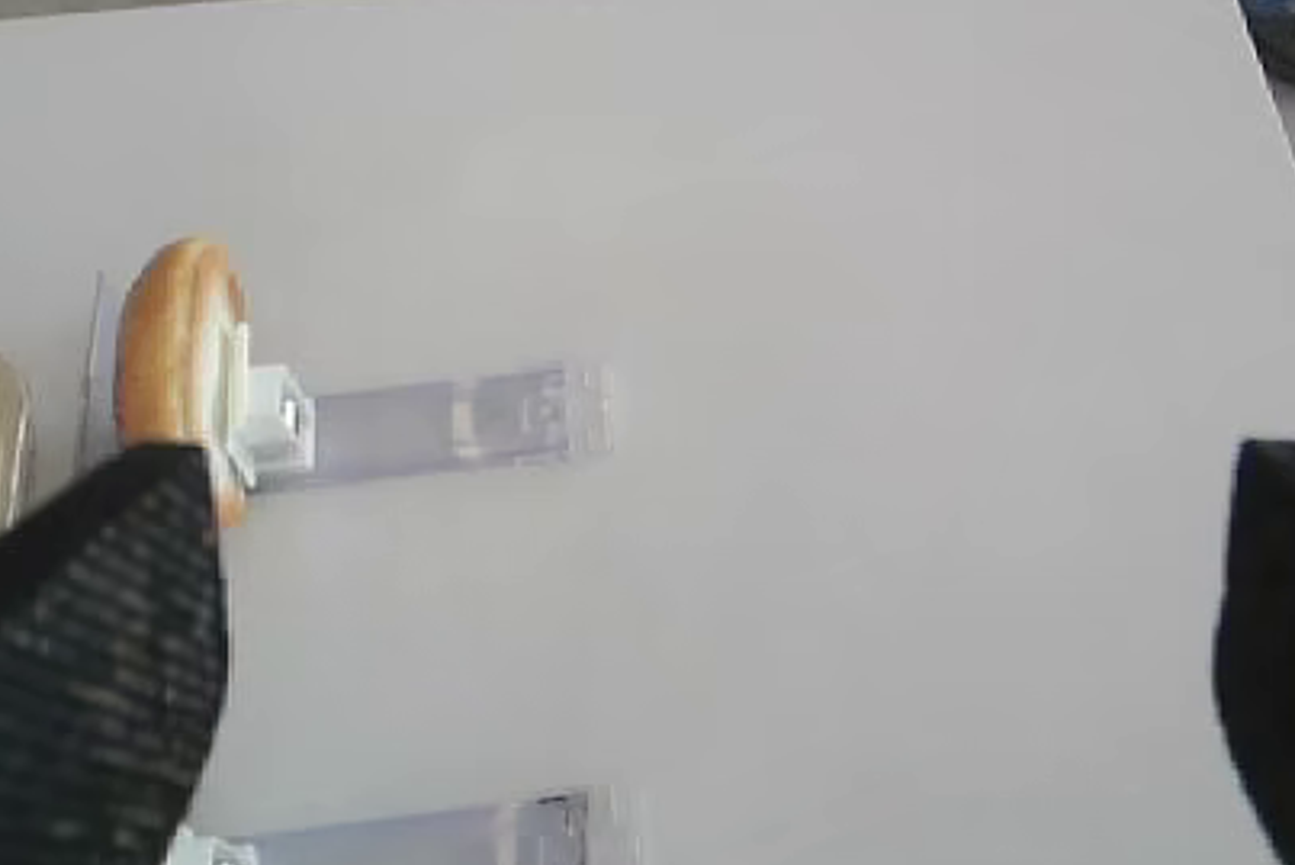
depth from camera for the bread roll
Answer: 47.8 cm
